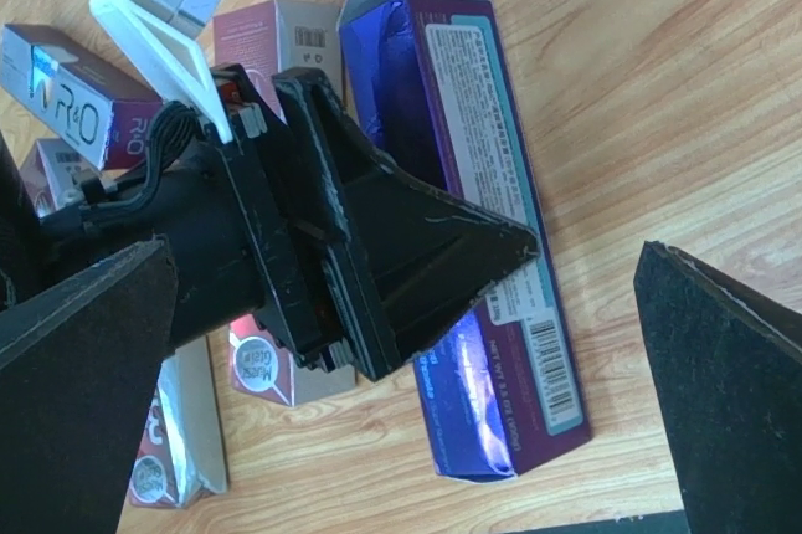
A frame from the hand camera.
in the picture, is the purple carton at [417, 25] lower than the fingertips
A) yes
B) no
B)
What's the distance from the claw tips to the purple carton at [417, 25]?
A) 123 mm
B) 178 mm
B)
